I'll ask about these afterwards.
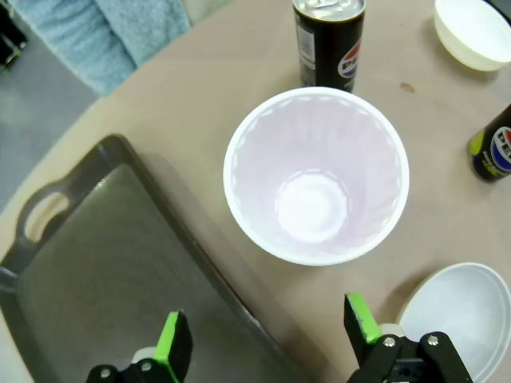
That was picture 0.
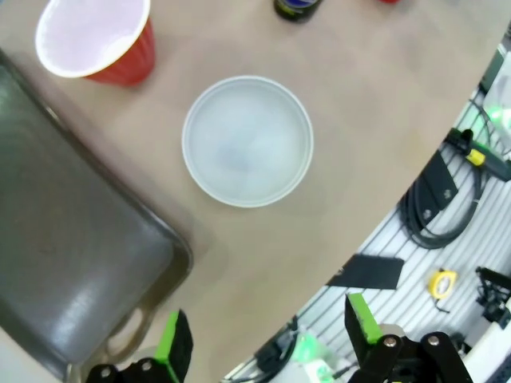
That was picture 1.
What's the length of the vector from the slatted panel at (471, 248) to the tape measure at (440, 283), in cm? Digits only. 11.5
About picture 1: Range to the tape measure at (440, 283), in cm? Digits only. 48.7
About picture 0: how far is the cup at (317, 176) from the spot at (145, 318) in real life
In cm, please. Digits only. 20.4
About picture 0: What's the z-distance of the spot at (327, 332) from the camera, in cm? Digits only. 21.8
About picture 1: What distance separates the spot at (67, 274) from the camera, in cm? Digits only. 27.7
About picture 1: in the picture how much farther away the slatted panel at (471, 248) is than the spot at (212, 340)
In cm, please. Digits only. 19.6
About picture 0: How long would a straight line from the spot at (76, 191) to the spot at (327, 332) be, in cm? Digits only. 28.6
